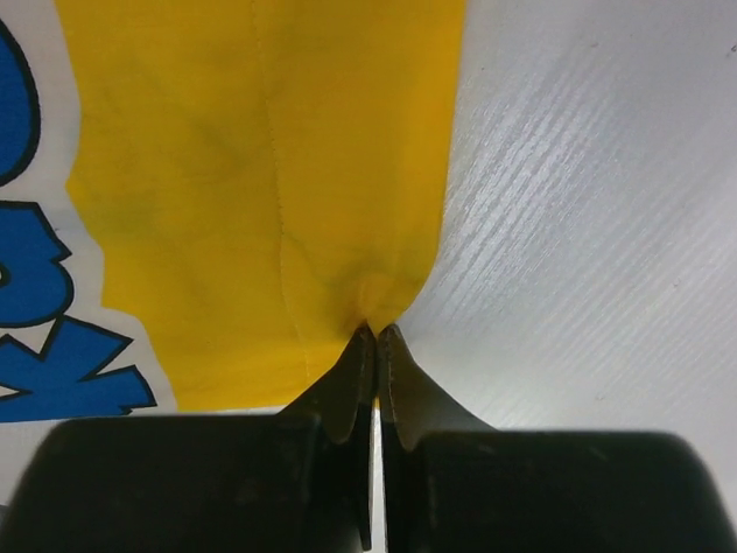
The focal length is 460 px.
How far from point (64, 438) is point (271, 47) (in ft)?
0.31

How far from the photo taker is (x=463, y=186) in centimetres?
12.0

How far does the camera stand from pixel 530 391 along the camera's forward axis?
0.528 feet

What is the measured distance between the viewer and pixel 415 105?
0.11 m

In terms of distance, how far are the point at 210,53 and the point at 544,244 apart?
99mm

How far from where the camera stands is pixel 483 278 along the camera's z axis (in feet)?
0.44

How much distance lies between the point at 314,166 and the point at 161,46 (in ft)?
0.14

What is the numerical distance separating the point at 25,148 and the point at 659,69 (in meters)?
0.15

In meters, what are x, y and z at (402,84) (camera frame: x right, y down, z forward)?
(0.008, -0.045, 0.107)

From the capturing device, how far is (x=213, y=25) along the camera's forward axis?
0.10 m

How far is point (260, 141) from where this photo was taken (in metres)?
0.11

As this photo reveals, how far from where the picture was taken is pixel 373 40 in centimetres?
10.1

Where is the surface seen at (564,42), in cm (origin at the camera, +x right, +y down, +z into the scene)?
(4.4, -5.3, 10.2)

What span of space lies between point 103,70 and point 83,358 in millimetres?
93

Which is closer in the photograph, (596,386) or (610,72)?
(610,72)

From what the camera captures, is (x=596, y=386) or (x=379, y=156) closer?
(x=379, y=156)

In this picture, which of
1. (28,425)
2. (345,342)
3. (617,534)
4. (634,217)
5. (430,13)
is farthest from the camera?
(28,425)

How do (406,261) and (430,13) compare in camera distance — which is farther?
(406,261)

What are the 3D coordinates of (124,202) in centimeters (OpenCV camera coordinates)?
(-6.5, -2.0, 12.1)

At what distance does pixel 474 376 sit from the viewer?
0.515 ft

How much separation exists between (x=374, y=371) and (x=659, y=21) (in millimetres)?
101

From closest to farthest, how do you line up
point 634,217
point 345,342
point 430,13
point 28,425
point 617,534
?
point 617,534
point 430,13
point 634,217
point 345,342
point 28,425

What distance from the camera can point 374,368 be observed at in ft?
0.35
